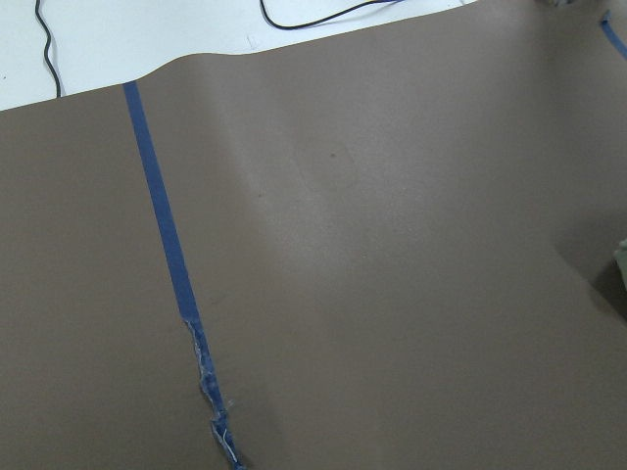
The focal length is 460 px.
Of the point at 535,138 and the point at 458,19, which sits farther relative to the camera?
the point at 458,19

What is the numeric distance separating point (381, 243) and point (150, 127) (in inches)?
7.27

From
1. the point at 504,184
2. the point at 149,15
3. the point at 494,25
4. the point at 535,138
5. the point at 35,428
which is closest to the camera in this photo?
the point at 35,428

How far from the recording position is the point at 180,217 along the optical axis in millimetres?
294

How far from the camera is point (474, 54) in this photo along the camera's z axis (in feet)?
1.241

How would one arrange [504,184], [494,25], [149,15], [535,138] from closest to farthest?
[504,184] → [535,138] → [494,25] → [149,15]

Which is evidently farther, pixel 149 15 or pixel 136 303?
pixel 149 15

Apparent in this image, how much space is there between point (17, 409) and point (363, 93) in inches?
11.93

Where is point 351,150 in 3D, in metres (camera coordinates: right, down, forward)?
(0.027, -0.063, 0.326)

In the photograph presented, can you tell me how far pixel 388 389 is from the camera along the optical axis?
248 millimetres

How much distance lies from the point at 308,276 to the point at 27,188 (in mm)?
196

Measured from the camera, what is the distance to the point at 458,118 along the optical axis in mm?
343

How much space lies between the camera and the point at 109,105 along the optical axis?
13.30 inches

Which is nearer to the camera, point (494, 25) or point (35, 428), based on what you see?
point (35, 428)

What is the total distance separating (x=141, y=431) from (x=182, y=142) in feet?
0.621

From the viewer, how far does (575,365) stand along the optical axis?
0.844ft

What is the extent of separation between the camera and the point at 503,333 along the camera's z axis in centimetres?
26.5

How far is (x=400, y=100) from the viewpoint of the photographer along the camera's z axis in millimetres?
351

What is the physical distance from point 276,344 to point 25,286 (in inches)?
6.04

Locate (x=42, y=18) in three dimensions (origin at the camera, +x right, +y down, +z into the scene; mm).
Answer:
(-321, -260, 536)

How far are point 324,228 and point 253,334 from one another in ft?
0.268

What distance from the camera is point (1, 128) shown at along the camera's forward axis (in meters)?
0.324

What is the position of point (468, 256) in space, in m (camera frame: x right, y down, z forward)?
(0.098, 0.012, 0.288)
